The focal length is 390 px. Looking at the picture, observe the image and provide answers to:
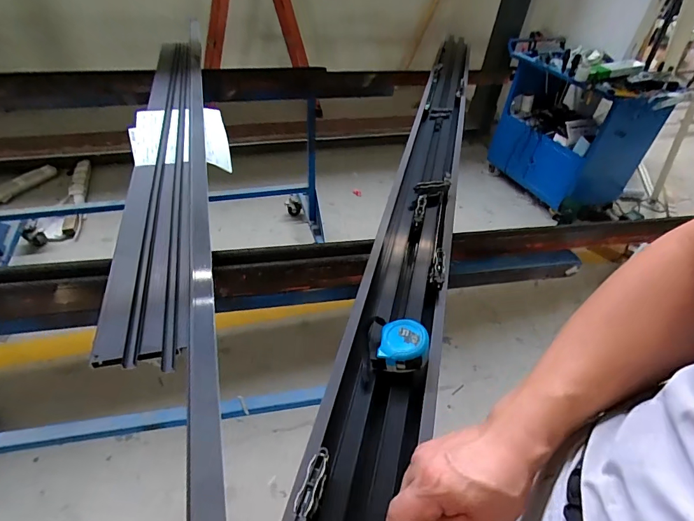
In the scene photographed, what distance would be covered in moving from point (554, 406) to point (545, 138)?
2254mm

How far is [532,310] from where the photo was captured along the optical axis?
1708mm

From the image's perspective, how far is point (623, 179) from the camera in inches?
93.14

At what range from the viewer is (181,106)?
1140mm

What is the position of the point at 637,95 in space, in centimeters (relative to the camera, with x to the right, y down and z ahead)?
(136.9, -77.8, 185.8)

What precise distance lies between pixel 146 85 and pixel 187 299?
1.150 metres

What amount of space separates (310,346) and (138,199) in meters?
0.973

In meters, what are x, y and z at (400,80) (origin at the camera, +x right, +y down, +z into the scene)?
(0.218, -0.737, 1.616)

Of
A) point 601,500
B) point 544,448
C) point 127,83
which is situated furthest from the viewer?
point 127,83

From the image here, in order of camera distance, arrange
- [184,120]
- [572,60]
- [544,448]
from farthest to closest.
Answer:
[572,60], [184,120], [544,448]

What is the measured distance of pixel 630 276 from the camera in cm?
35.3

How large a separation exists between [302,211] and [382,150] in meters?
0.950

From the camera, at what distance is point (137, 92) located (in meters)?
1.382

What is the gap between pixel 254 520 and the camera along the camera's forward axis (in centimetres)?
114.0

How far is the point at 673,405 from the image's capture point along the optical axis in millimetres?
261

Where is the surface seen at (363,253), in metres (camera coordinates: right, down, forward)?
(0.031, -0.013, 0.759)

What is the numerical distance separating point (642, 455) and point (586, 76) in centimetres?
219.7

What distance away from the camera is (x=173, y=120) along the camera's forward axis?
110.0cm

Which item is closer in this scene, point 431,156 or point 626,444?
point 626,444

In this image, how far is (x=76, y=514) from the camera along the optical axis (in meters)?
1.155

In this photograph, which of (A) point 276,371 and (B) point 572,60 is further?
(B) point 572,60

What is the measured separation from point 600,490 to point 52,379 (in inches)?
67.61

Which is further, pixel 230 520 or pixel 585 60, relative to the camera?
pixel 585 60
